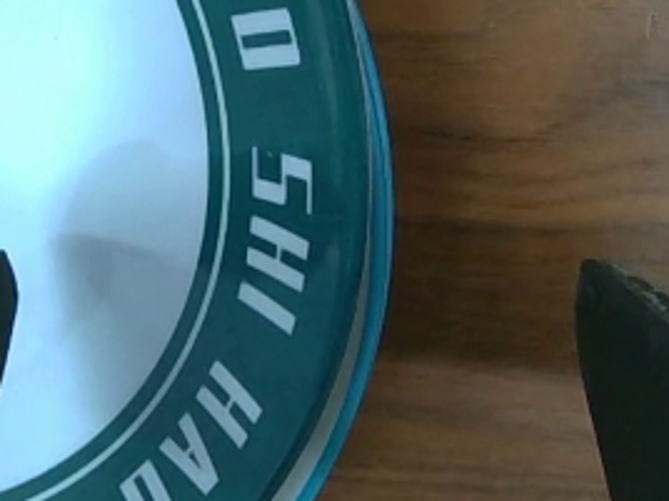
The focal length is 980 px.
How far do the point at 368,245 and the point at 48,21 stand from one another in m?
0.062

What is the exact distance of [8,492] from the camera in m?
0.180

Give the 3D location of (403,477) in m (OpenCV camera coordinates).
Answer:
(0.014, 0.044, 0.199)

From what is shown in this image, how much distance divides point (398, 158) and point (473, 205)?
0.016 m

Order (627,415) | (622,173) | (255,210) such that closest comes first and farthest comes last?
(627,415) → (255,210) → (622,173)

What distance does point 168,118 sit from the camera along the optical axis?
5.95 inches

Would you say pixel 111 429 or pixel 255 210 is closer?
pixel 255 210

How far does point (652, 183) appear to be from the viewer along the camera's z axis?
0.559ft

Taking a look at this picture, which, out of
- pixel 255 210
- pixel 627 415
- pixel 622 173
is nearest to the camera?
pixel 627 415

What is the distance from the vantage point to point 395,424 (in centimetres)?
19.5

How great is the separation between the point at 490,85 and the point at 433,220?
27 mm

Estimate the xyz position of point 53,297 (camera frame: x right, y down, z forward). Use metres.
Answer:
(-0.048, 0.008, 0.168)

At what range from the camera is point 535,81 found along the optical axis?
0.167 meters

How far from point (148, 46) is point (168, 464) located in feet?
0.227

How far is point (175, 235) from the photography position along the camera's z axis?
0.158 meters

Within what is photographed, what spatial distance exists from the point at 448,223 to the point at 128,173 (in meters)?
0.059

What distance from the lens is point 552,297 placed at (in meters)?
0.181

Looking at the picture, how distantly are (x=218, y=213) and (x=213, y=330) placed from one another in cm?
1.9

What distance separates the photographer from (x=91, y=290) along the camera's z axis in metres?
0.166

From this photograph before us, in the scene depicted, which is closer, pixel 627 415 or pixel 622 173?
pixel 627 415

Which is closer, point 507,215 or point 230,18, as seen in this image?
point 230,18

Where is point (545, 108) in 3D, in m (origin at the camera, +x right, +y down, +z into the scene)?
(0.037, -0.025, 0.168)

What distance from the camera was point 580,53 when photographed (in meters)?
0.164
